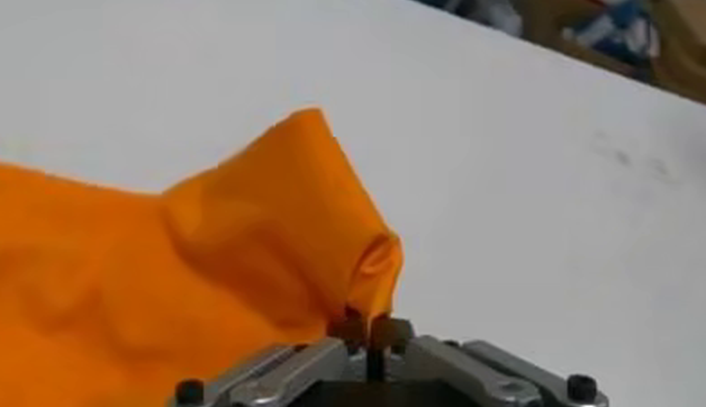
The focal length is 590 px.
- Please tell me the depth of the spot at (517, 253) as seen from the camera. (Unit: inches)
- About 17.3 inches.
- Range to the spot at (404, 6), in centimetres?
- About 58.3 centimetres.
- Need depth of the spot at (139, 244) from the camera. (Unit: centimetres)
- About 29.4 centimetres.
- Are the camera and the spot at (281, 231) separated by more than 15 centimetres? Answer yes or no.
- Yes.
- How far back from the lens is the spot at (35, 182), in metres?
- About 0.286 metres.
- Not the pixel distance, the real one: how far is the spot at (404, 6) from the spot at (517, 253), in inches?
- About 11.1 inches.
